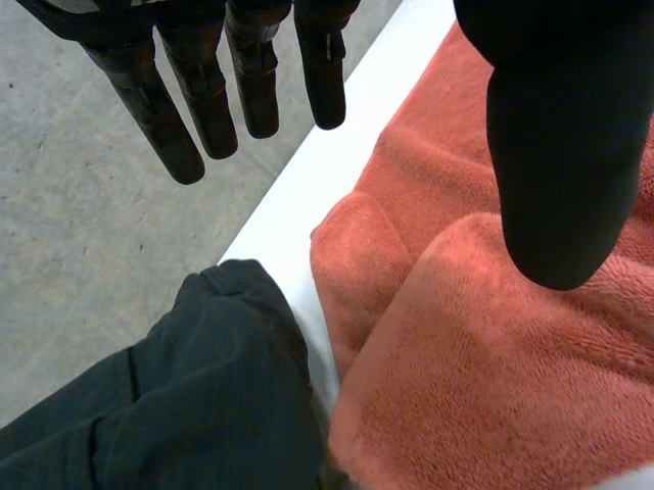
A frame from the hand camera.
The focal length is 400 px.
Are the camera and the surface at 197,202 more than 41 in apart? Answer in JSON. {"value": false}
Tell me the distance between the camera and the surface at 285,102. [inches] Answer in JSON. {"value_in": 25.1}
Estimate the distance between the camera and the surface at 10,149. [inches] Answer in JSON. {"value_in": 17.9}
